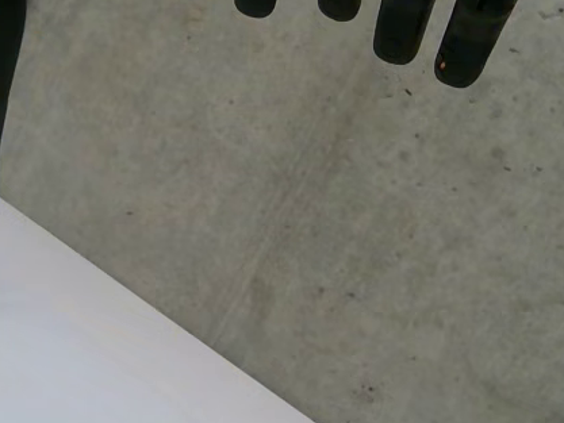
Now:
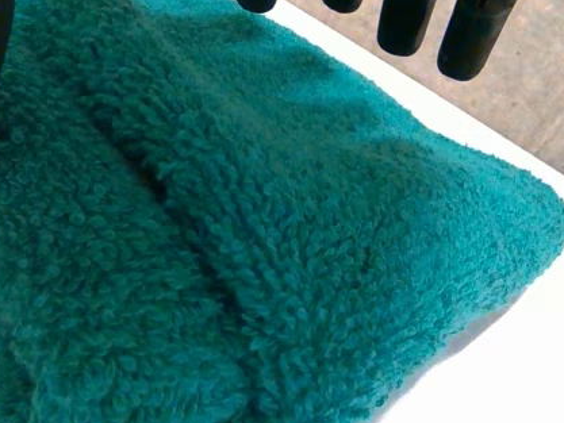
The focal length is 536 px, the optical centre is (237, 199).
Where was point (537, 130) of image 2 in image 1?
[212, 326]
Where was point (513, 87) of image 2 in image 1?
[192, 291]
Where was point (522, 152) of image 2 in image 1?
[200, 347]
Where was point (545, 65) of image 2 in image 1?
[211, 274]
